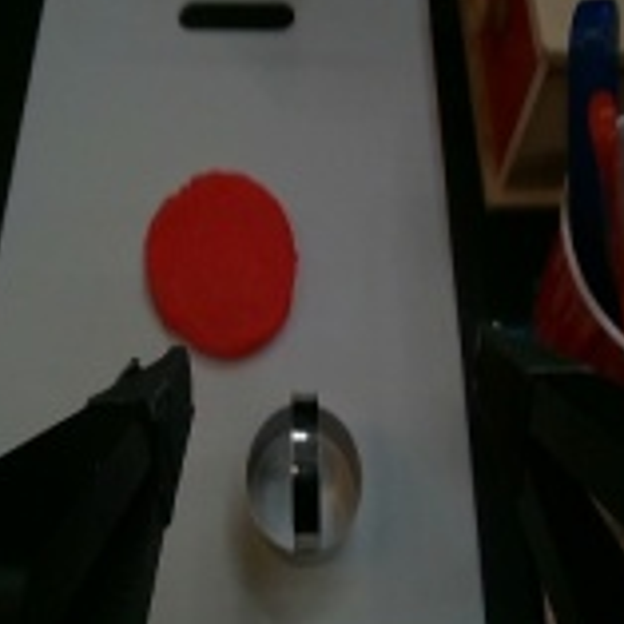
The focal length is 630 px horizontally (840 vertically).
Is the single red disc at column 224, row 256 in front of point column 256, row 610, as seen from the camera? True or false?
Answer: false
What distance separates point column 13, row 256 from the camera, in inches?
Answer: It's roughly 14.1 in from the lens.
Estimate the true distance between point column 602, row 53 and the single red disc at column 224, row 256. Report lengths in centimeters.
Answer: Around 20.8 cm.
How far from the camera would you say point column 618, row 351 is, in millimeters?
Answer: Depth: 255 mm.
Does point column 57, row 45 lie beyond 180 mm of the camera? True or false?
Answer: true
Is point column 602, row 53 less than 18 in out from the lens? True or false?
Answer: true
